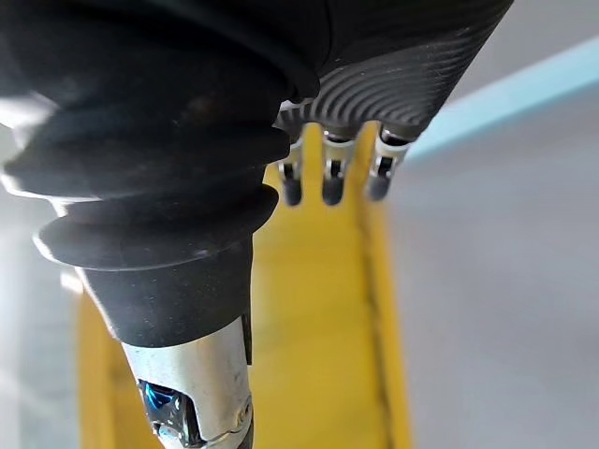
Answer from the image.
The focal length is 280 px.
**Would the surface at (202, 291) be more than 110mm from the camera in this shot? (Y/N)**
N

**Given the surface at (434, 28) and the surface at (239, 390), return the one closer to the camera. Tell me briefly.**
The surface at (434, 28) is nearer the lens.

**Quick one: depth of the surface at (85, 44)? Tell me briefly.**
About 35mm.

